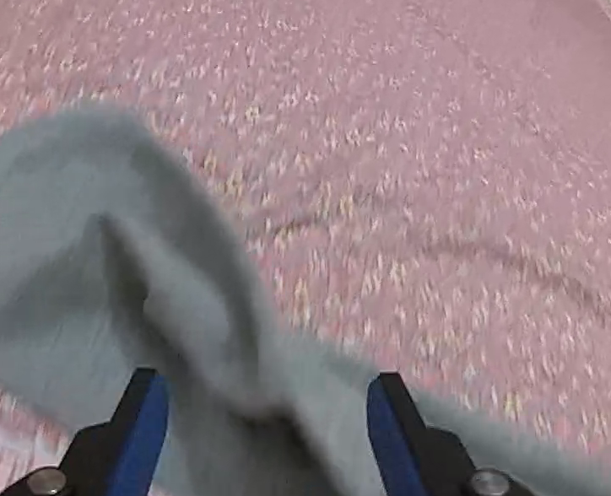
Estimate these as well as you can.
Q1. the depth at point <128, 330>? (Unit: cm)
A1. 21.1 cm

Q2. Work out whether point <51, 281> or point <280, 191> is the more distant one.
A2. point <280, 191>

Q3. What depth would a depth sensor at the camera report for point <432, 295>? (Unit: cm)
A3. 28.0 cm

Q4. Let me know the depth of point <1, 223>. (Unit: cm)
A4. 21.7 cm

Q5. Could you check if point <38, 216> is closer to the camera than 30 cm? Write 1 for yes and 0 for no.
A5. 1

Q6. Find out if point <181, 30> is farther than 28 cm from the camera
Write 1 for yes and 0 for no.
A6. 1

